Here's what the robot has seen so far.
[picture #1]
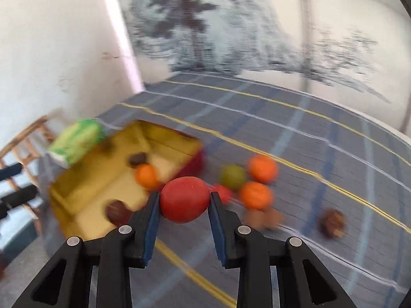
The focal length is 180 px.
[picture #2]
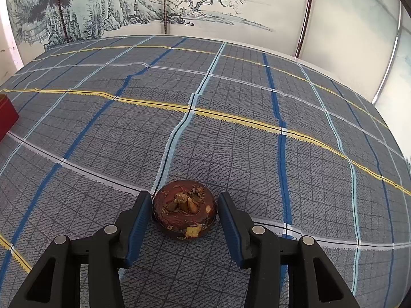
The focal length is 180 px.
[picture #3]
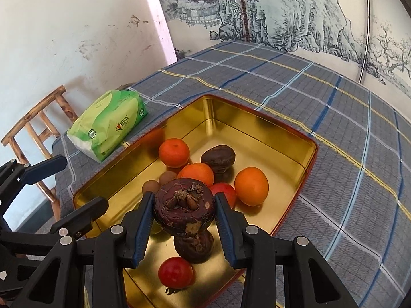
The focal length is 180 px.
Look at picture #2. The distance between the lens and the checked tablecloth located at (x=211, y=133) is 17.4 centimetres.
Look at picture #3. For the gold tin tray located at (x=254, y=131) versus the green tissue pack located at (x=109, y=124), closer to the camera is the gold tin tray.
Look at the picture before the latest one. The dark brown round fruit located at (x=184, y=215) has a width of 4.1 centimetres.
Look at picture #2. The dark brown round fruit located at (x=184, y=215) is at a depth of 10.2 centimetres.
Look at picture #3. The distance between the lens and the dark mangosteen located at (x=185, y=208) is 10.5 centimetres.
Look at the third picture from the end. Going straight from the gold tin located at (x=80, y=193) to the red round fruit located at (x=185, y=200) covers 27.1 centimetres.
